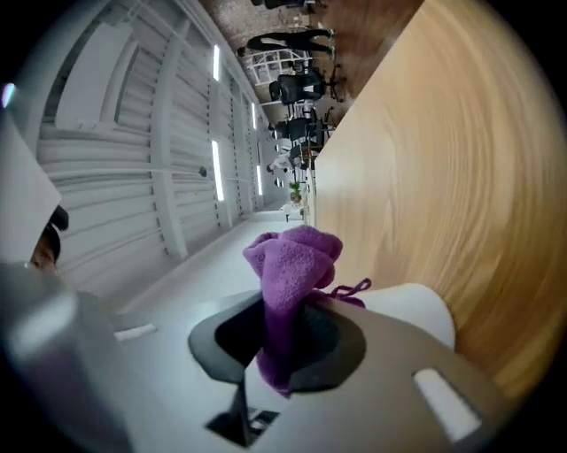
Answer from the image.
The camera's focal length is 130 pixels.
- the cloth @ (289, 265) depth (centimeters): 8.4
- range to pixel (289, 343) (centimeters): 7.7
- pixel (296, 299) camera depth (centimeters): 7.8
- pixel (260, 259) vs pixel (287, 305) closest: pixel (287, 305)
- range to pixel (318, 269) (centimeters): 8.3
